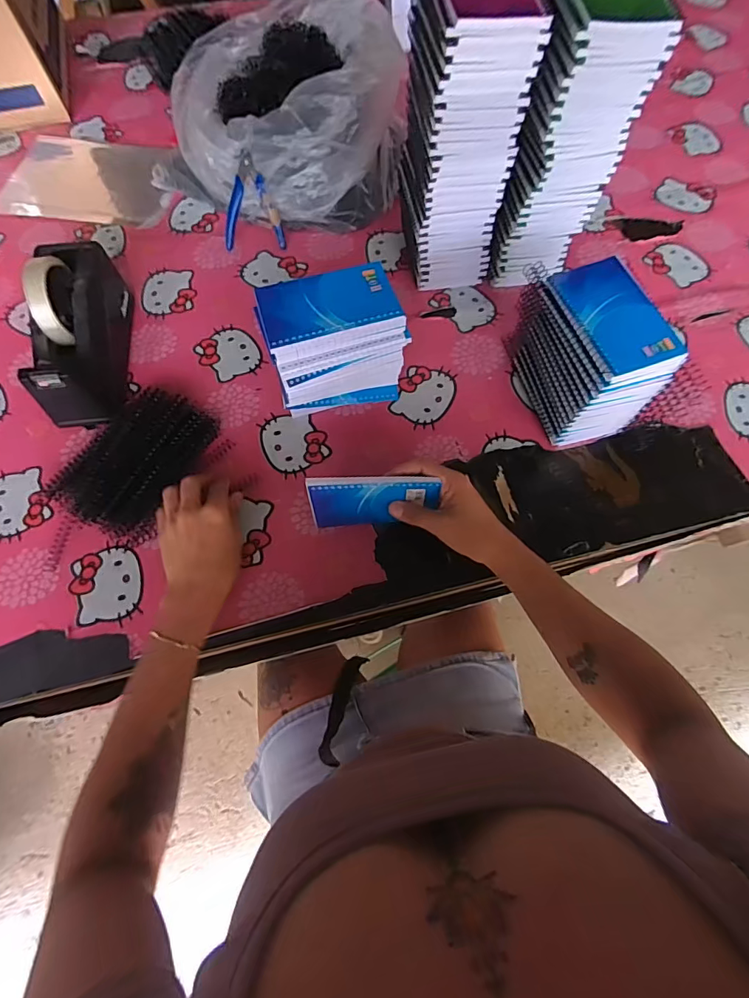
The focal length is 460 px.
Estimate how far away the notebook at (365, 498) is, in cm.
47.4
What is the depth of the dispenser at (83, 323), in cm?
53.0
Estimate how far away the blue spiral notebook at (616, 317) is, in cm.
45.0
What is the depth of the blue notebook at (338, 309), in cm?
44.5
